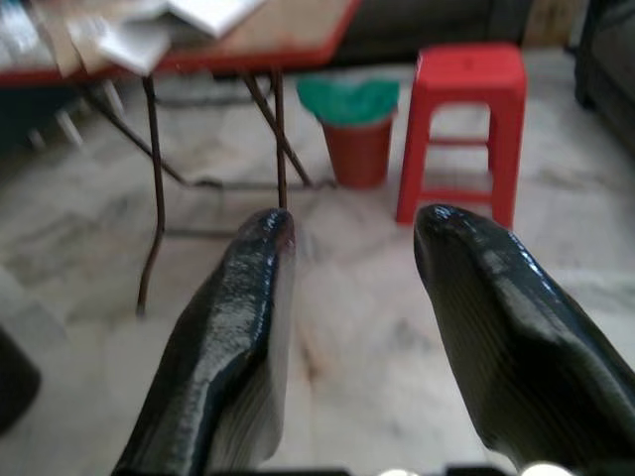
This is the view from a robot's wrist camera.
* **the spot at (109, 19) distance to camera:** 588 mm
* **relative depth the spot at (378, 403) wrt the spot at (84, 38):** 368 mm
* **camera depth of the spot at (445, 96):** 1008 mm
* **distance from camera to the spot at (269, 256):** 69 mm
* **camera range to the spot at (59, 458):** 877 mm
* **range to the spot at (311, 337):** 1036 mm
